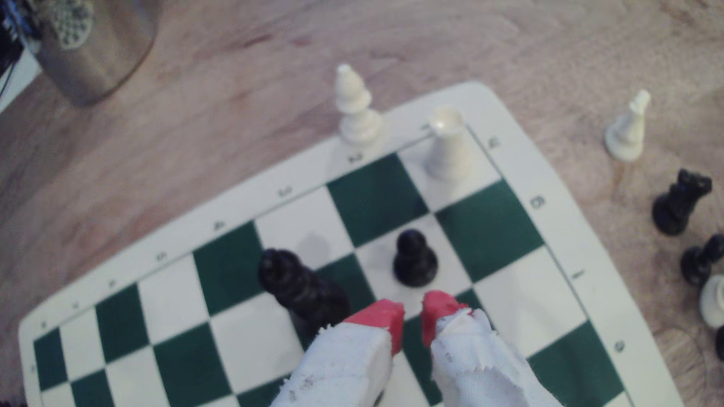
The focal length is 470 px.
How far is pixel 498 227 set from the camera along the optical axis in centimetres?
19.5

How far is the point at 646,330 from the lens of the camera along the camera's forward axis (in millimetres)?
162

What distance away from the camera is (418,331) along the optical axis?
0.18 metres

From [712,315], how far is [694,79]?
0.15 metres

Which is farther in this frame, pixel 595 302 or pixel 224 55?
pixel 224 55

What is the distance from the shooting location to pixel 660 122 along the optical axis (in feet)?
0.68

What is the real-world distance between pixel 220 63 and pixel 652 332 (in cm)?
29.1

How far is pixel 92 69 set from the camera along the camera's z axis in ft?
0.86

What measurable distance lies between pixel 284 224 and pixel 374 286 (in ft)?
0.17

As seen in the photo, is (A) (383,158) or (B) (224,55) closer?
(A) (383,158)

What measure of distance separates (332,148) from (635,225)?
151 mm

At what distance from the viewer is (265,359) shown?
0.18m

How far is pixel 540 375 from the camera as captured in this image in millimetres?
162

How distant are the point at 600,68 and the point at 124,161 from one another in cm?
29.4

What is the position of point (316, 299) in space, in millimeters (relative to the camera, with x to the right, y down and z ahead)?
(-24, 33, 171)

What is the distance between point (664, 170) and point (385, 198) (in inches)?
5.64

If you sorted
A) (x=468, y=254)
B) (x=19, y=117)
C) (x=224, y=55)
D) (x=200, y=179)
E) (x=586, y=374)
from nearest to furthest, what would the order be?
(x=586, y=374), (x=468, y=254), (x=200, y=179), (x=224, y=55), (x=19, y=117)

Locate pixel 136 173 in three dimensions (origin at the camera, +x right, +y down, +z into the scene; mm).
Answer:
(-147, -24, 245)

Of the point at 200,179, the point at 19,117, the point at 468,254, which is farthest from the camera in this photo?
the point at 19,117

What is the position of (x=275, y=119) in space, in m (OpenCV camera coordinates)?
(-0.056, -0.051, 0.243)

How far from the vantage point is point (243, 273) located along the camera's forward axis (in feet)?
0.67

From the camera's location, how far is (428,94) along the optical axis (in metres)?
0.23

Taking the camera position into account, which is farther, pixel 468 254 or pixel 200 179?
pixel 200 179
